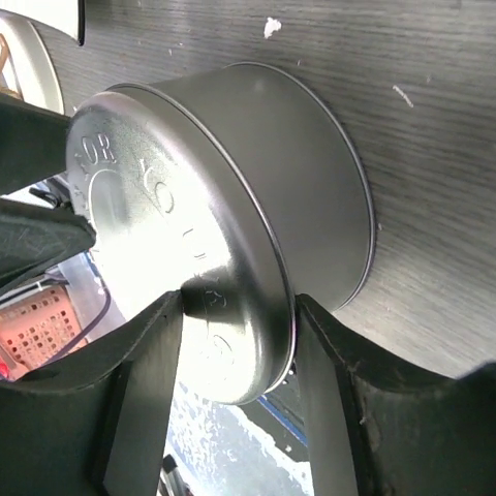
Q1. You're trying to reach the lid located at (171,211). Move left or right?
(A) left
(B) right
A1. A

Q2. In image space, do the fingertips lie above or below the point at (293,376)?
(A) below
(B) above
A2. B

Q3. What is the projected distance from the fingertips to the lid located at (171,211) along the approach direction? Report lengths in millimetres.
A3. 18 millimetres

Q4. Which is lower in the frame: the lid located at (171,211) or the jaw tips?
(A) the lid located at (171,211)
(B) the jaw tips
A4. B

